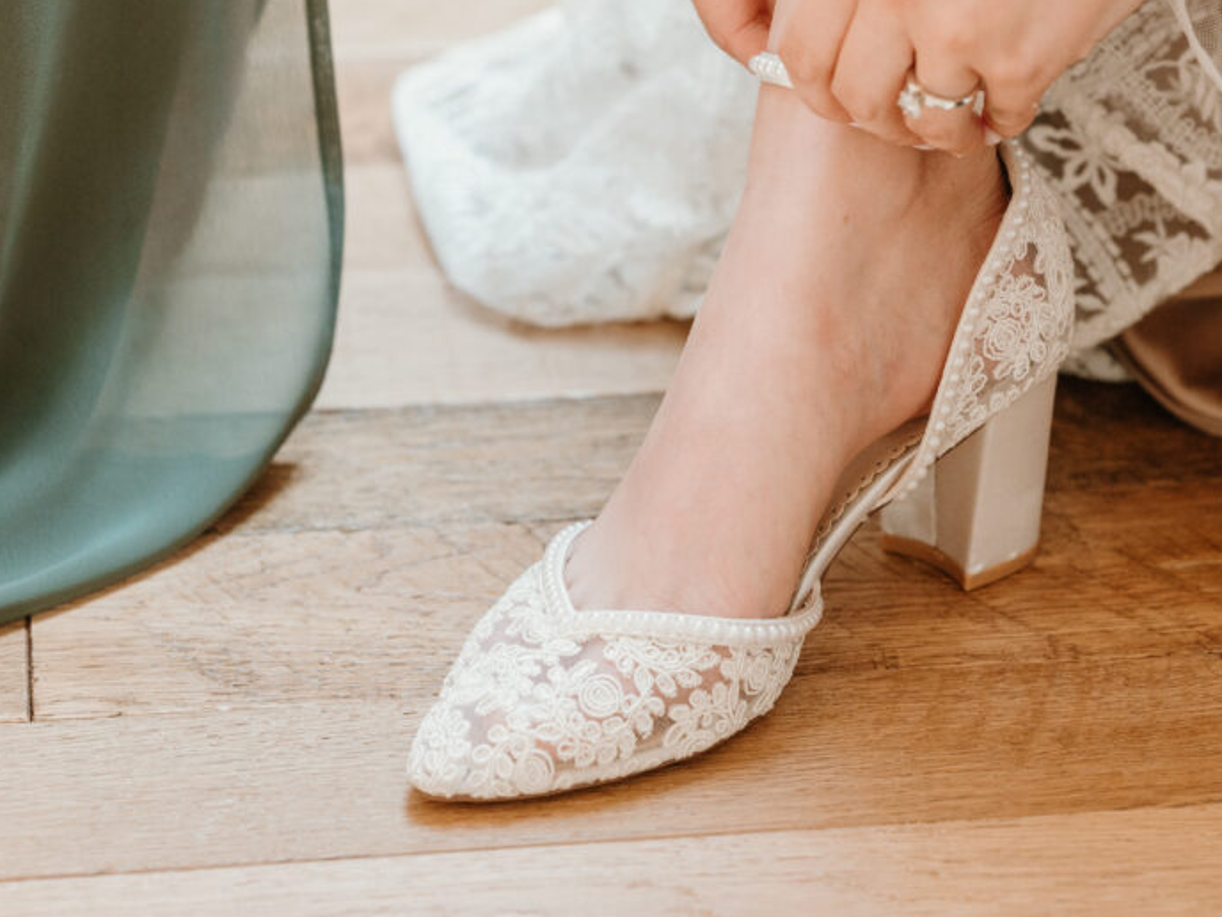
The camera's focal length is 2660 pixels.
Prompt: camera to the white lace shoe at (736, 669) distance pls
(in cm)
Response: About 76.9 cm.

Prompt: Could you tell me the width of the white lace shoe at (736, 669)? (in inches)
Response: Around 2.9 in, I'd say.

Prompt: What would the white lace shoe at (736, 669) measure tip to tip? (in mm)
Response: It's about 230 mm long.

